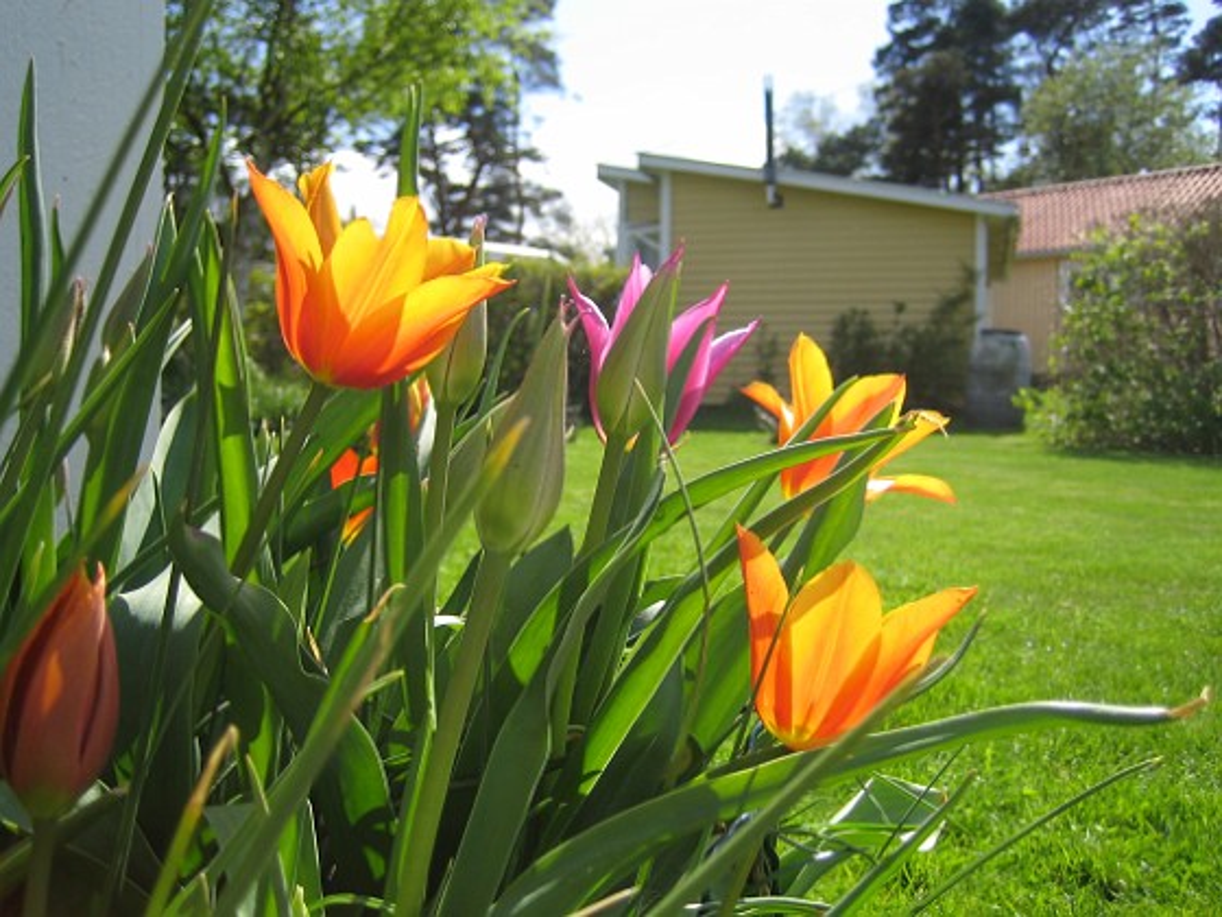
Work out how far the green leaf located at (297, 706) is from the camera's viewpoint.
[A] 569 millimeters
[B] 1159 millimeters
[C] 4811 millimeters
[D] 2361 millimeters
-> [A]
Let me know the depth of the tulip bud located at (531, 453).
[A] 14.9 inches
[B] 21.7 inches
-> [B]
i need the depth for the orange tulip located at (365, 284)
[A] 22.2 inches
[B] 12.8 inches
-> [A]
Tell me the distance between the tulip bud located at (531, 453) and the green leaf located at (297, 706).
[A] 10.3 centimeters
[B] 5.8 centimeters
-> [A]
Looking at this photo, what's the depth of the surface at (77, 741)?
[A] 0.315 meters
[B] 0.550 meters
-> [B]
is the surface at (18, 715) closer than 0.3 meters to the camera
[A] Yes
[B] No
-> [B]
